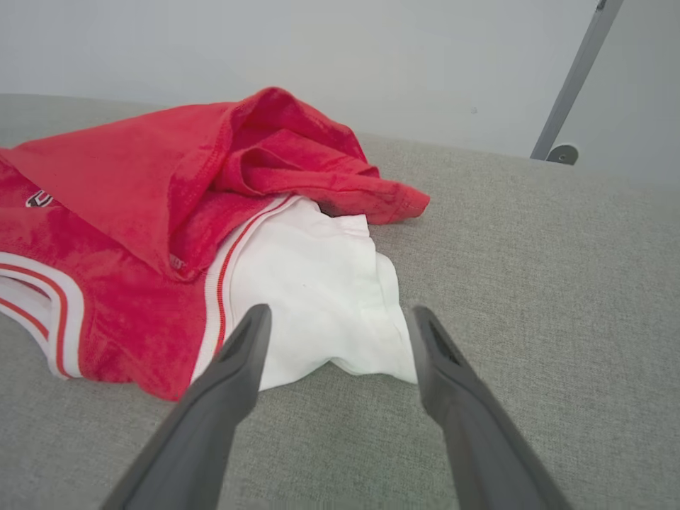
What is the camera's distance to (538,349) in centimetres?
20.2

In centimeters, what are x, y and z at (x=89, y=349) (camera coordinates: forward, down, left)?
(17.7, 5.0, 13.3)

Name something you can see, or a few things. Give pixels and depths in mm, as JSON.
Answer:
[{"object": "white hem", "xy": [322, 304], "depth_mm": 188}, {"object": "dark metal pole", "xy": [574, 85], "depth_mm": 495}]

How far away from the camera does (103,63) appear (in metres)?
0.634

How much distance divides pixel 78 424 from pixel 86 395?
0.016 metres

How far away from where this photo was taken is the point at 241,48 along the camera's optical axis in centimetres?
55.6

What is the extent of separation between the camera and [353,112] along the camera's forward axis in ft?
1.904

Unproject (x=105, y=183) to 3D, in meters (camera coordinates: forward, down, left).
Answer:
(0.240, -0.049, 0.163)

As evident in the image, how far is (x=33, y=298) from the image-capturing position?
0.219m

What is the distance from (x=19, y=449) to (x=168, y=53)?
2.037 ft

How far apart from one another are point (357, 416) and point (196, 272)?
0.123m

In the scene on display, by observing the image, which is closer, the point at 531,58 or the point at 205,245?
the point at 205,245

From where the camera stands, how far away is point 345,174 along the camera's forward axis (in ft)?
0.784

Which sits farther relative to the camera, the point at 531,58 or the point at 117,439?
the point at 531,58

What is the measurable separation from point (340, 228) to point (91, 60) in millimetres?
700

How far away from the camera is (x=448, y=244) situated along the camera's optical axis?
255 mm

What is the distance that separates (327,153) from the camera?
0.847ft

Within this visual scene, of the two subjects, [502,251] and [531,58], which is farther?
[531,58]
